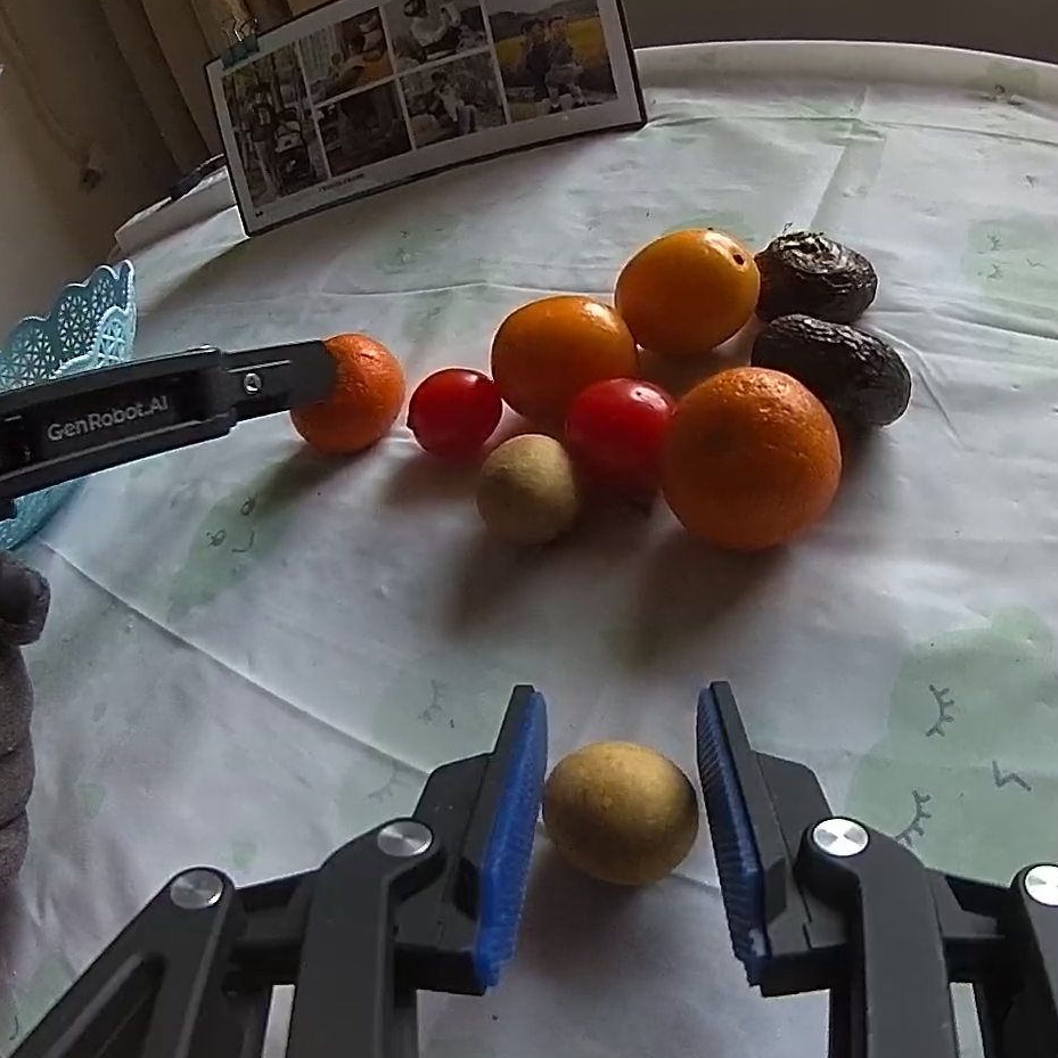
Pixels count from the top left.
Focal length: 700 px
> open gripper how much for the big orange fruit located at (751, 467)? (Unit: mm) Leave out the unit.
38
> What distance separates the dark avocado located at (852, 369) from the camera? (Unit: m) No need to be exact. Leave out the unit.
0.15
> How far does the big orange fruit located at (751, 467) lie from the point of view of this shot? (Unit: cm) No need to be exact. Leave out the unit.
14
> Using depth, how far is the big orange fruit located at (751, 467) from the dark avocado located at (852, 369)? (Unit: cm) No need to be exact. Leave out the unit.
4
